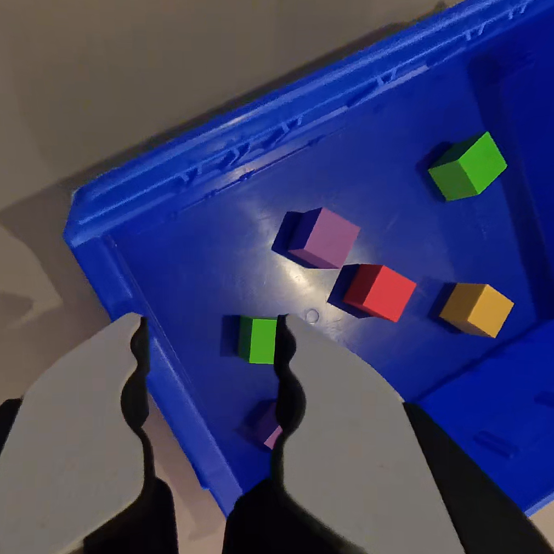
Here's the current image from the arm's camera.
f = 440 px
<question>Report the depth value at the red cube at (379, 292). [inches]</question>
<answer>10.5 inches</answer>
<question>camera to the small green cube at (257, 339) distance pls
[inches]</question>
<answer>9.5 inches</answer>
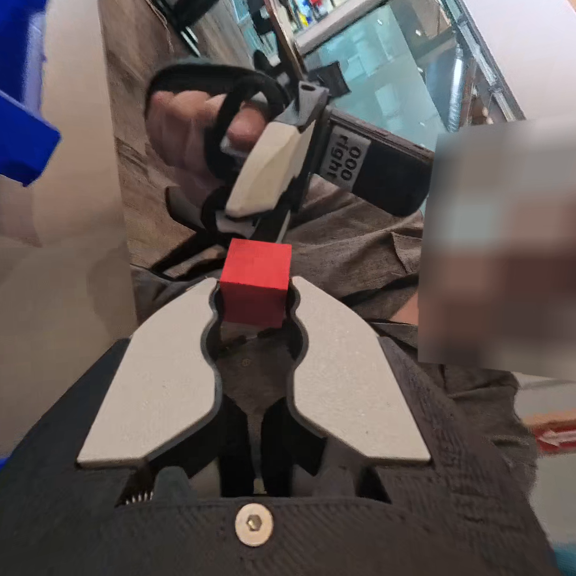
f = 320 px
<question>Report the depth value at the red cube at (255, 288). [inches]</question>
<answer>4.5 inches</answer>
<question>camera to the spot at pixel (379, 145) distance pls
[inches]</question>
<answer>9.0 inches</answer>
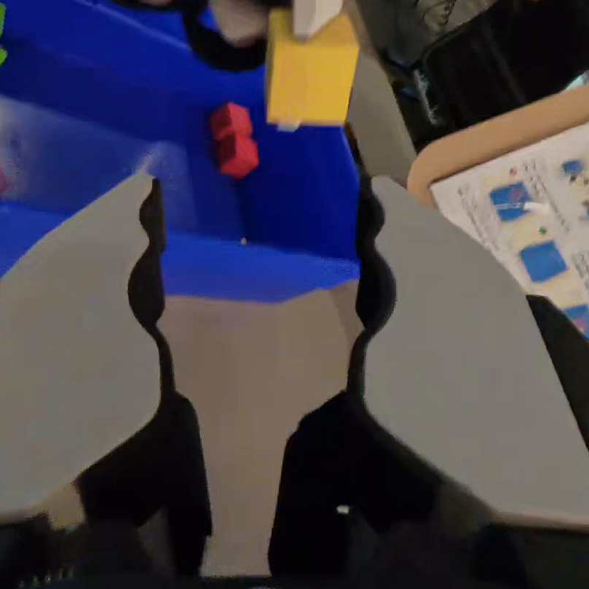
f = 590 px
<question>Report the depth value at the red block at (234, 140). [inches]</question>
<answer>18.9 inches</answer>
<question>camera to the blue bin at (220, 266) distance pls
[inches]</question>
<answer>13.8 inches</answer>
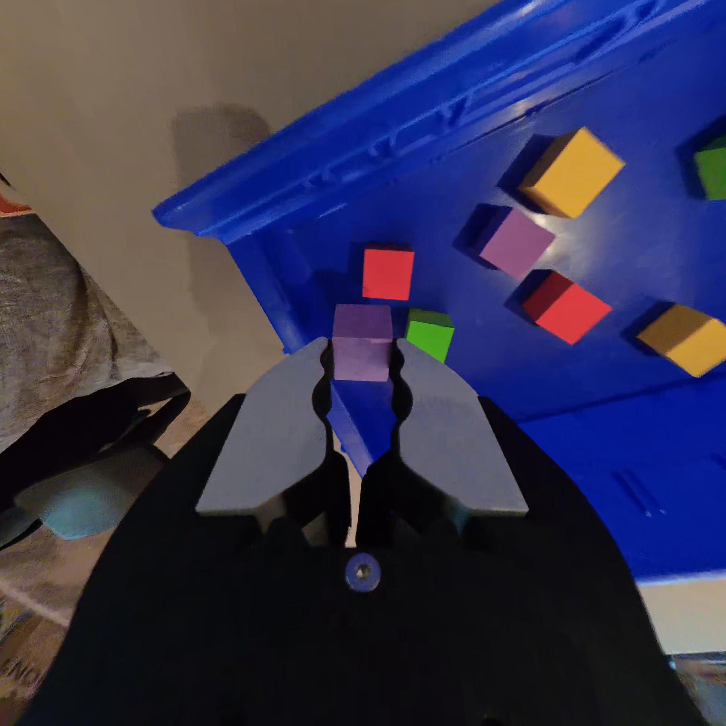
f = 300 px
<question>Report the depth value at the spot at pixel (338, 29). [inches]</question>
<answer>5.4 inches</answer>
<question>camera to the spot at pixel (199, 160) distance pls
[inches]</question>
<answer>6.6 inches</answer>
